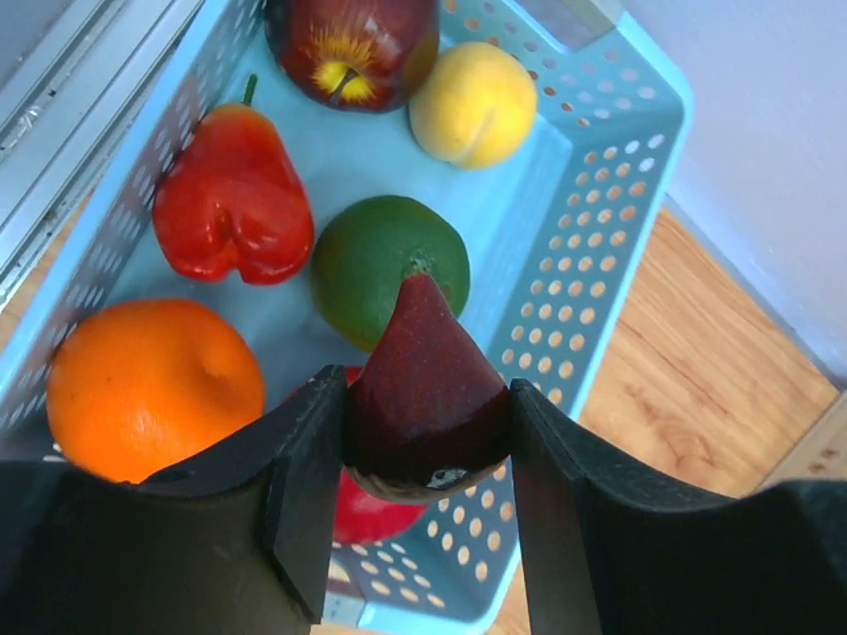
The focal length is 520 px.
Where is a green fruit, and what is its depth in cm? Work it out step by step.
Position in the image: (387, 238)
Opposite edges: (313, 296), (461, 238)
Apparent span = √((461 - 313)² + (296 - 238)²) = 159 px
Actual span ≈ 7.4 cm
Distance = focal length × actual span / apparent span = 520 × 7.4 / 159 = 24.2 cm
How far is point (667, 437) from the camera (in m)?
0.399
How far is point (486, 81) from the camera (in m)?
0.239
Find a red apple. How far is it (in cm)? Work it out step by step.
Position in the image: (360, 56)
Opposite edges: (274, 56), (436, 56)
Apparent span = 436 - 274 = 162 px
Actual span ≈ 7.0 cm
Distance = focal length × actual span / apparent span = 520 × 7.0 / 162 = 22.5 cm
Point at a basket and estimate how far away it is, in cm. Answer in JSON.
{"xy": [553, 224], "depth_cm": 31.2}
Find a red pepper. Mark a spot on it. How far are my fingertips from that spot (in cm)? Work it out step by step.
Where the fingertips would meet: at (429, 386), depth ≈ 14.9 cm
Red pepper: at (230, 205), depth ≈ 19.6 cm
Forward = object depth - fingertip depth = 19.6 - 14.9 = 4.7 cm
Right of the fingertips ≈ -7.6 cm
Down from the fingertips ≈ -6.3 cm
Total distance = √(forward² + right² + down²) = √(4.7² + (-7.6)² + (-6.3)²) = 10.9 cm
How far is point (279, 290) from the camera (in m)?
0.257
